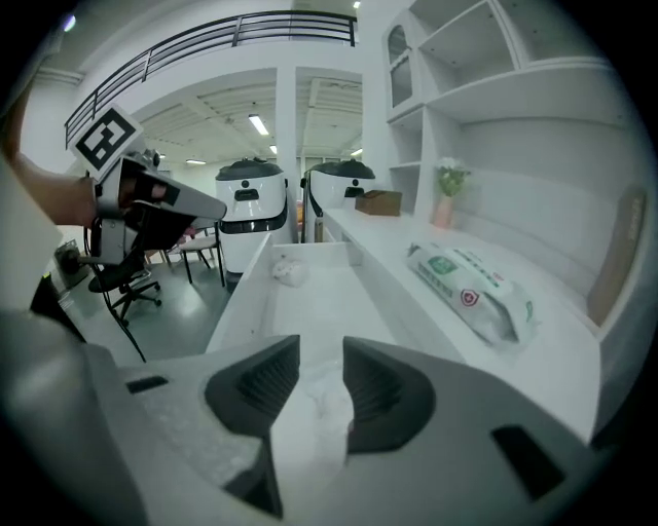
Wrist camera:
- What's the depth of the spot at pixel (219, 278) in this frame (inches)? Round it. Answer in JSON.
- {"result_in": 63}
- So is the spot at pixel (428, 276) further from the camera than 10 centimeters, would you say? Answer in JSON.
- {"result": true}
